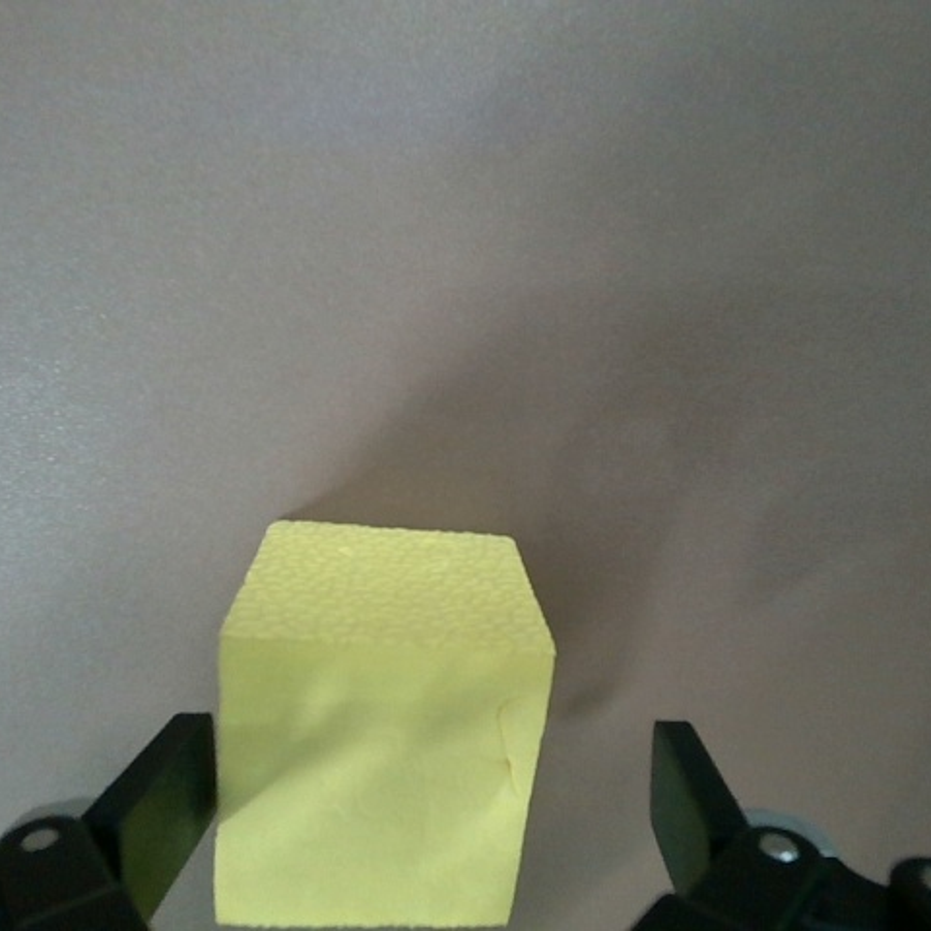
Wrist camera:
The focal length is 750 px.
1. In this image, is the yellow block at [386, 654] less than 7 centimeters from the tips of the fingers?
yep
